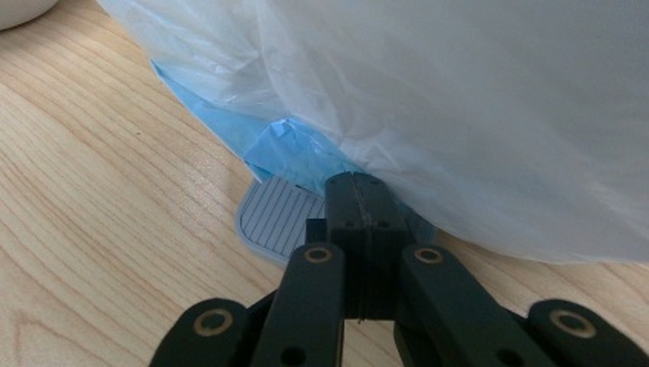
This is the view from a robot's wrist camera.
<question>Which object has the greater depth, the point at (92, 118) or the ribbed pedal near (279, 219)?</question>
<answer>point at (92, 118)</answer>
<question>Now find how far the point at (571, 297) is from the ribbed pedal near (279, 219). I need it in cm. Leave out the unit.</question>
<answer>10.2</answer>
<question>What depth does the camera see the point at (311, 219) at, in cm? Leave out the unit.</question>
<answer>9.6</answer>
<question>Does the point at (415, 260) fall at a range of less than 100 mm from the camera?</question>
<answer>Yes</answer>
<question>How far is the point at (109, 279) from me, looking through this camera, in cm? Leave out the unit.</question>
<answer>11.8</answer>
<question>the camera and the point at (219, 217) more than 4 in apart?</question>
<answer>Yes</answer>
